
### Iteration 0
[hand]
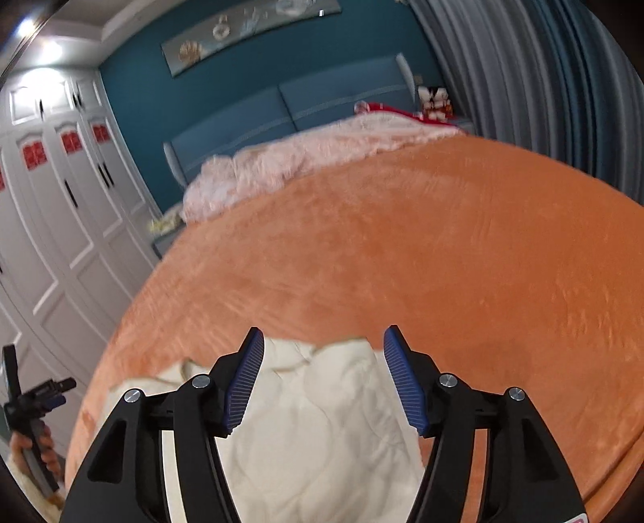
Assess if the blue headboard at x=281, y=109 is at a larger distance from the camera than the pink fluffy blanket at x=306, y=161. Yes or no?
yes

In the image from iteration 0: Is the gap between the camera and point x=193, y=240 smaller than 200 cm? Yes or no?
yes


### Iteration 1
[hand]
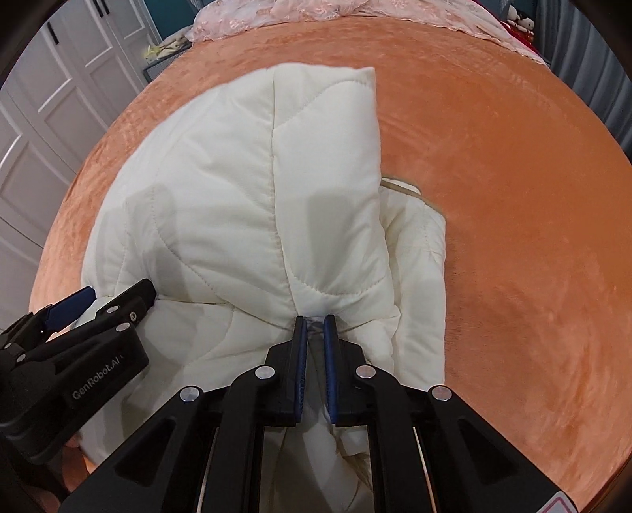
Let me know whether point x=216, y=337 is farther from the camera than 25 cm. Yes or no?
no

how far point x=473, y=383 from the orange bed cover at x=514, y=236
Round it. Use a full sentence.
The orange bed cover at x=514, y=236 lies at a distance from point x=473, y=383 of about 14 cm.

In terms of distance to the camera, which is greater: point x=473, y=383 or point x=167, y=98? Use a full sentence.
Comparing how far point x=473, y=383 and point x=167, y=98 are from the camera, the farther is point x=167, y=98.

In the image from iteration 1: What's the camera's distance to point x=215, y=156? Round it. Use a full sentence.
Point x=215, y=156 lies at roughly 11 cm from the camera.

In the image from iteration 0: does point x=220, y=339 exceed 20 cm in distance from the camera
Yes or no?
yes

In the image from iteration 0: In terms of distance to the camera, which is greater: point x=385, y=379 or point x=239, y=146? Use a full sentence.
Between point x=385, y=379 and point x=239, y=146, the greater distance from the camera belongs to point x=239, y=146.

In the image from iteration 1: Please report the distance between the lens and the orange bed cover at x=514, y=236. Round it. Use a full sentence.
The estimated depth of the orange bed cover at x=514, y=236 from the camera is 18 cm.

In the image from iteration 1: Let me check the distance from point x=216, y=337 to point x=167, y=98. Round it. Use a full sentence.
The vector from point x=216, y=337 to point x=167, y=98 has a length of 61 cm.

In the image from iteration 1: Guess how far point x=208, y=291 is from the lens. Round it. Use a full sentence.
The camera sees point x=208, y=291 at a depth of 12 cm.

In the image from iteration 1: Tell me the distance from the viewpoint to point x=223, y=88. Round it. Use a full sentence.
Relative to the camera, point x=223, y=88 sits at a depth of 12 cm.

